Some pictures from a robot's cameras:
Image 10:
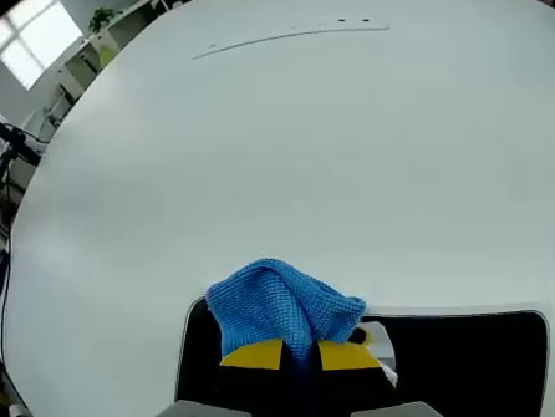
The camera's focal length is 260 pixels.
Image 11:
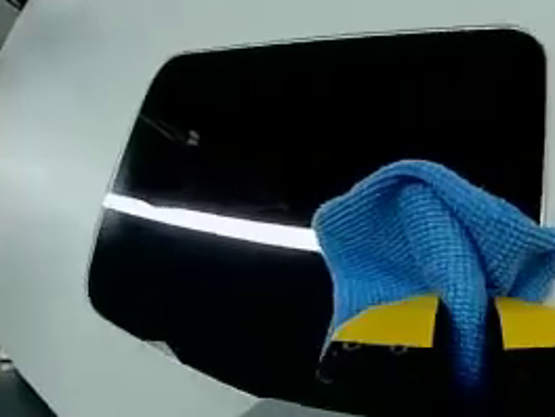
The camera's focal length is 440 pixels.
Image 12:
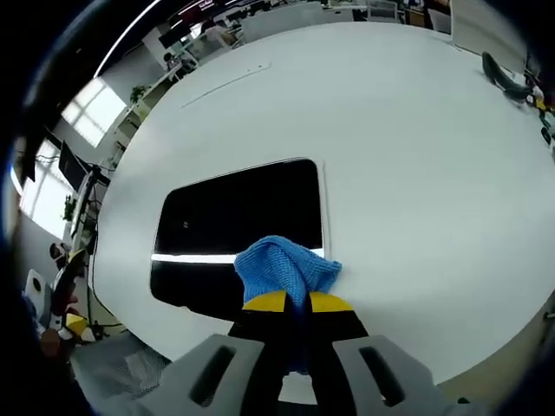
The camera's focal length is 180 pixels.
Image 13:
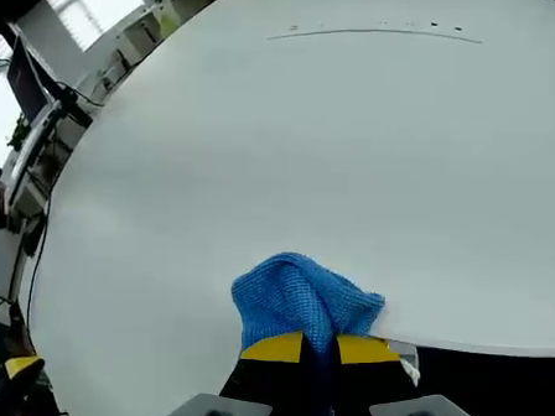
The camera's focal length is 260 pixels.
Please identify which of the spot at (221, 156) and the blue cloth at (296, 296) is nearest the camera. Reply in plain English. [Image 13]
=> The blue cloth at (296, 296) is nearer the lens.
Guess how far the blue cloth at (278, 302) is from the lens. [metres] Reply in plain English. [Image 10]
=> 0.101 metres.
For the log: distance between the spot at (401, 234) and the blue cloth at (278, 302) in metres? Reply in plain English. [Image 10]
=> My estimate is 0.087 metres.
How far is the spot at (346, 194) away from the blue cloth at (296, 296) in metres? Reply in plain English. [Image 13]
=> It's about 0.083 metres.
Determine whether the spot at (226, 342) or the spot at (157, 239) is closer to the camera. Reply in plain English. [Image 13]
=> It looks like the spot at (226, 342) is nearer.
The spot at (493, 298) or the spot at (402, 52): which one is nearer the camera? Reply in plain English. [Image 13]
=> Going with the spot at (493, 298).
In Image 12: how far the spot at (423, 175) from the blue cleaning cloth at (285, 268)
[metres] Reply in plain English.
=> Straight line: 0.155 metres.
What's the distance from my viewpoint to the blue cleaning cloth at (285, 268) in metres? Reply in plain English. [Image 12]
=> Around 0.104 metres.
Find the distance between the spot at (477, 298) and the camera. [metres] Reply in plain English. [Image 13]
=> It's roughly 0.105 metres from the lens.
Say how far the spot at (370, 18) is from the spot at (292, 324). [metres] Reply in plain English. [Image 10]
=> Approximately 0.383 metres.
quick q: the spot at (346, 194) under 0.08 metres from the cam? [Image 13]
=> No.
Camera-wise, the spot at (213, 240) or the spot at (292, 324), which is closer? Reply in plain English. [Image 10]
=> The spot at (292, 324), I think.
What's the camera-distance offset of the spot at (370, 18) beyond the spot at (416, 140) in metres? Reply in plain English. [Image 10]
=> Around 0.108 metres deeper.
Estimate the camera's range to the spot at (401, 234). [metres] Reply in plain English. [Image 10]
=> The camera is 0.142 metres from the spot at (401, 234).
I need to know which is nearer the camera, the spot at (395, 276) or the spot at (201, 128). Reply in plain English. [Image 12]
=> Going with the spot at (395, 276).
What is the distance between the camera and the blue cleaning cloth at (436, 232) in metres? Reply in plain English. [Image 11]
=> I'd estimate 0.104 metres.
